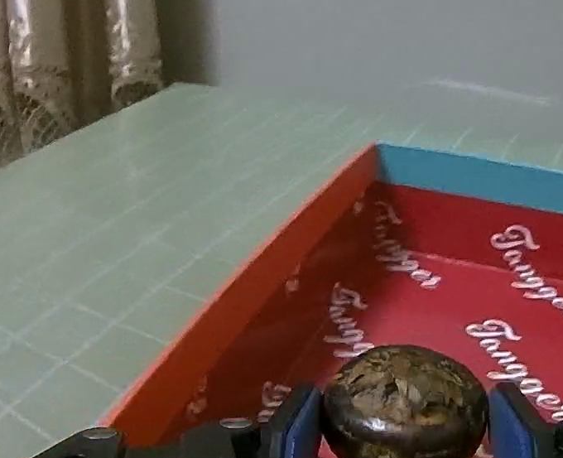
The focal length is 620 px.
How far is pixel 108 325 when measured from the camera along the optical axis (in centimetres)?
27.4

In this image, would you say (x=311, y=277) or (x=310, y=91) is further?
(x=310, y=91)

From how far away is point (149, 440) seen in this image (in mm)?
156

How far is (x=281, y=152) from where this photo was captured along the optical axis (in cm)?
44.5

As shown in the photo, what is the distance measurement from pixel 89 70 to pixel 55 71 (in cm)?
4.5

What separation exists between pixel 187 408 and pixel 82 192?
0.869ft

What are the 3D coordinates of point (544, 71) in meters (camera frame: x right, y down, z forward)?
(0.218, -0.136, 0.480)

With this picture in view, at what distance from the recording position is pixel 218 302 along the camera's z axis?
0.187m

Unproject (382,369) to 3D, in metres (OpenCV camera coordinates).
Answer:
(0.022, 0.031, 0.132)

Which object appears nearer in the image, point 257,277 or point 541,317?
point 257,277

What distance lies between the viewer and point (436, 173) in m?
0.287

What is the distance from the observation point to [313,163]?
1.381 ft

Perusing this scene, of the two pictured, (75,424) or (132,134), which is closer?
(75,424)

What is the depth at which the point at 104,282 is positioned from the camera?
306 mm

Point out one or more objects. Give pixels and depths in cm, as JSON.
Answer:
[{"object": "dark wrinkled fruit", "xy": [406, 415], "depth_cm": 12.2}]

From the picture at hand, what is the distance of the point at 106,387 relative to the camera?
0.237 meters

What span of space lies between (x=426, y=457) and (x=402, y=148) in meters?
0.192

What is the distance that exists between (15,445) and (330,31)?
485 mm
